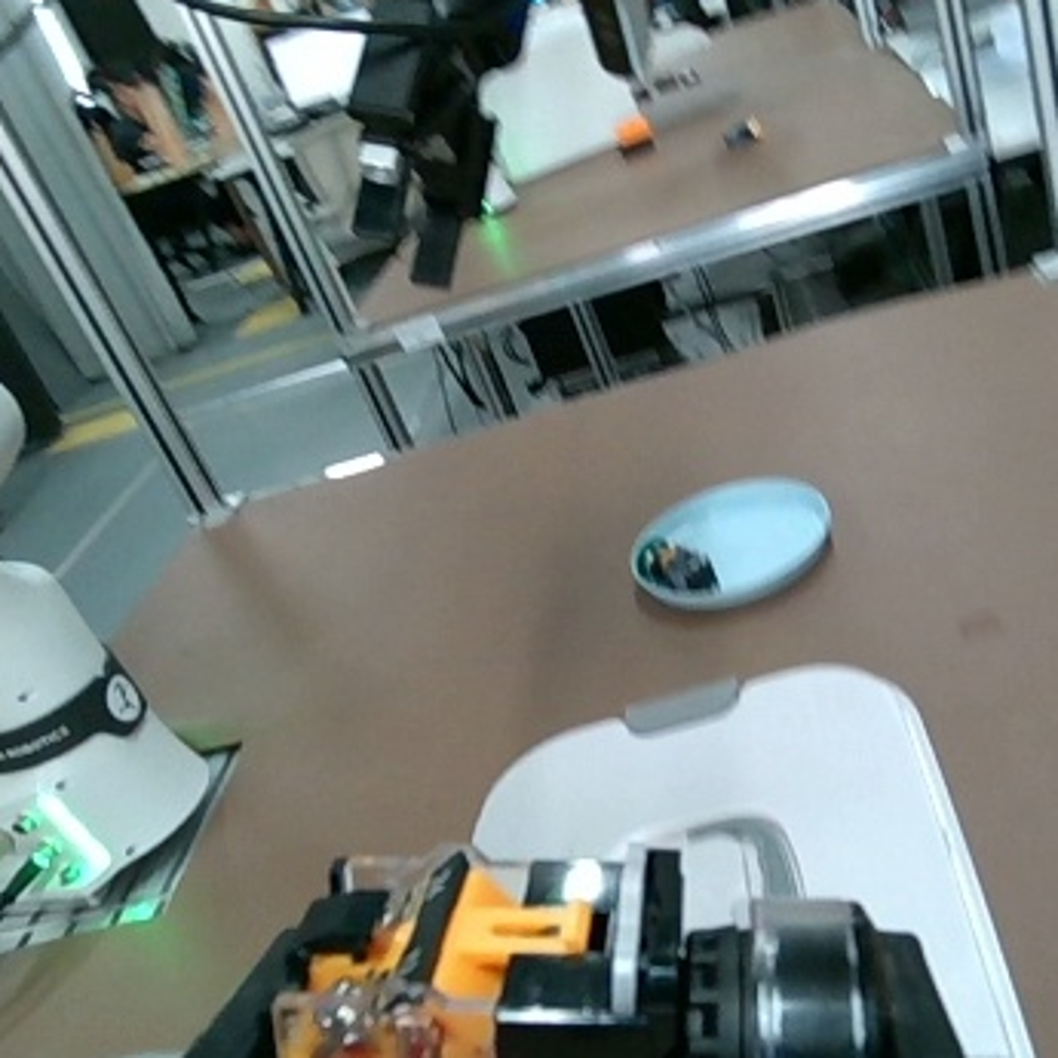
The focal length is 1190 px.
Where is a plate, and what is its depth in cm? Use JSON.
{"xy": [755, 532], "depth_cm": 107.9}
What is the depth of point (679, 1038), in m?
0.129
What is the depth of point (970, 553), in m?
0.972
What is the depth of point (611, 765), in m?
0.625
